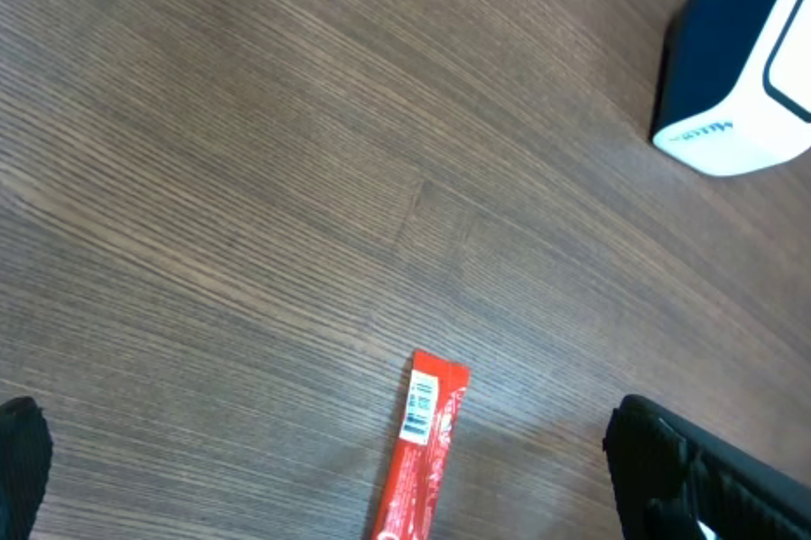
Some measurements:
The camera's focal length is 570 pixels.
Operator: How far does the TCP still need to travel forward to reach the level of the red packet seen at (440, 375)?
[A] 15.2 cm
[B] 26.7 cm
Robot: [A]
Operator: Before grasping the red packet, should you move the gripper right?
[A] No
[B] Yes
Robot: [B]
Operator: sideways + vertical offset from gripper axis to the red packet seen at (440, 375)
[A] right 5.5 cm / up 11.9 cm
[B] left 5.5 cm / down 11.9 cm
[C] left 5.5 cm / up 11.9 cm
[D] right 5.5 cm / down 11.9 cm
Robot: [D]
